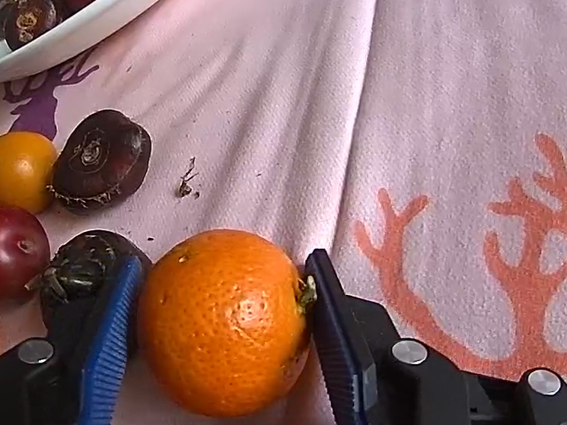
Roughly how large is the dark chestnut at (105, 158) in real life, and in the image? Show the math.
Actual size: about 4.1 cm
Opposite edges: (78, 211), (127, 118)
Apparent size = sqrt((127 - 78)^2 + (211 - 118)^2) = 105 px
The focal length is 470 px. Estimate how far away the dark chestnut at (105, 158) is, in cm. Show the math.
Distance from the camera = focal length * actual size / apparent size = 470 * 4.1 / 105 = 18.4 cm
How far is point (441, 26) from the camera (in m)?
0.153
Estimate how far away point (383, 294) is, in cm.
11.3
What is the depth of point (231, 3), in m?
0.228
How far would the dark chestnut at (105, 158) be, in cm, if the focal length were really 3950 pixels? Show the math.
Distance from the camera = focal length * actual size / apparent size = 3950 * 4.1 / 105 = 154.2 cm
